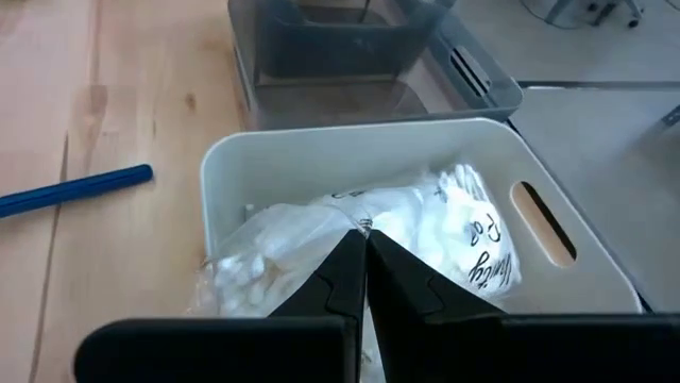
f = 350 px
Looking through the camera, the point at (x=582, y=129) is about 198 centimetres away.
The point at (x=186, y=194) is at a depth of 24 centimetres.
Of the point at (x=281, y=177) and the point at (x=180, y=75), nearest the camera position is the point at (x=281, y=177).
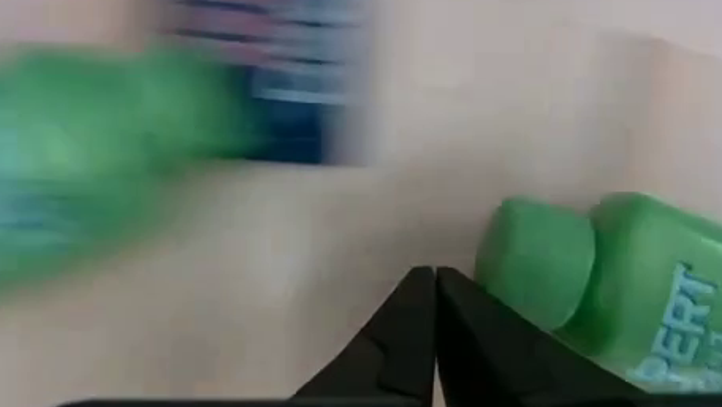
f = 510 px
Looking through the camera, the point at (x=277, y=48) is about 11 centimetres away.
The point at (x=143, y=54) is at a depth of 12 centimetres.
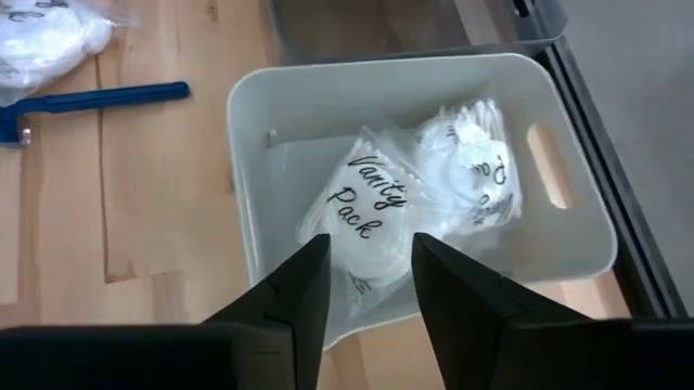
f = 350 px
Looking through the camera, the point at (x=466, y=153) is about 21 centimetres away.
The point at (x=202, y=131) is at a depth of 25 centimetres.
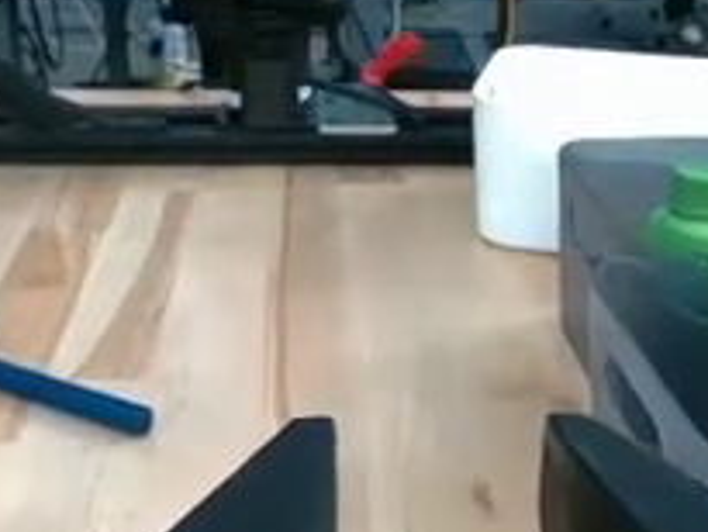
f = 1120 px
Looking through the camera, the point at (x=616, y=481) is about 9 centimetres away.
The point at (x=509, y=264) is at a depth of 59 centimetres.
